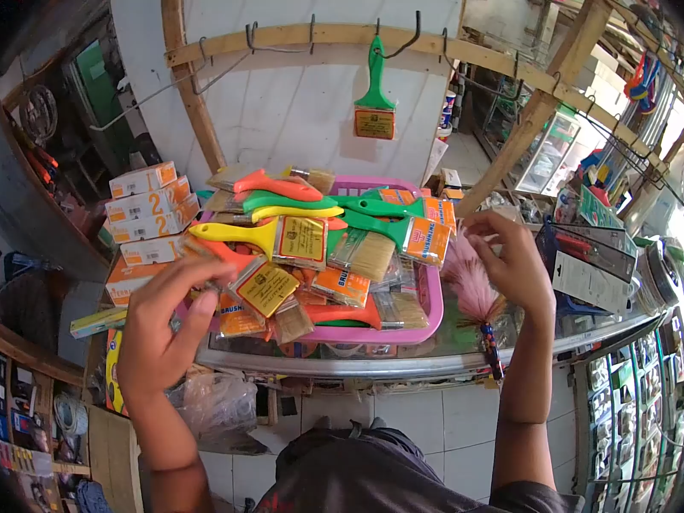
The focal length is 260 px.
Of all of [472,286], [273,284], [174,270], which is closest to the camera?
[174,270]

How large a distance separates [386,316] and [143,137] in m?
0.728

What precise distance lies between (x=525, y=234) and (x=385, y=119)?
1.001ft

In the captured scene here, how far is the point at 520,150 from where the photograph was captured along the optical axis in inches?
18.98

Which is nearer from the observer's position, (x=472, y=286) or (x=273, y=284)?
(x=273, y=284)

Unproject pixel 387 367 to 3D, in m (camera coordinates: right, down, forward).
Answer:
(0.082, 0.198, 0.438)

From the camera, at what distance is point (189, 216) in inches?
22.46

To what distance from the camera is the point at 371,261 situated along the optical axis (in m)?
0.351

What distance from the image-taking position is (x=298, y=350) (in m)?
0.580

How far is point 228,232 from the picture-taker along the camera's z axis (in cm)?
33.4

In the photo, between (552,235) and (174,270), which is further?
(552,235)

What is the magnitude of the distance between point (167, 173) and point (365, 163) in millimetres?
475

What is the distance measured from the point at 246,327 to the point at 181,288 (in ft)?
0.506

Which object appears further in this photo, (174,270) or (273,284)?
(273,284)

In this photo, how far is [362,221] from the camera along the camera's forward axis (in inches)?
15.52

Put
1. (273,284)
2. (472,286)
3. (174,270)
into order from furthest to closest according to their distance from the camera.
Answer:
(472,286) > (273,284) > (174,270)

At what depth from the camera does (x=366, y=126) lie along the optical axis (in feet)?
1.419

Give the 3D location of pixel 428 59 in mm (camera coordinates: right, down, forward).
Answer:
(151, -355, 354)

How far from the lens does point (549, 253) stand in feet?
1.733

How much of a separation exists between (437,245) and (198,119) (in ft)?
1.746

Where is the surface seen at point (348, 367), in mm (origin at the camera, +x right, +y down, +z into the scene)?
(11, 198, 441)

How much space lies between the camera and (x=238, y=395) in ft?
1.997

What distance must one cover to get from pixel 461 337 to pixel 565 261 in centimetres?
31.9
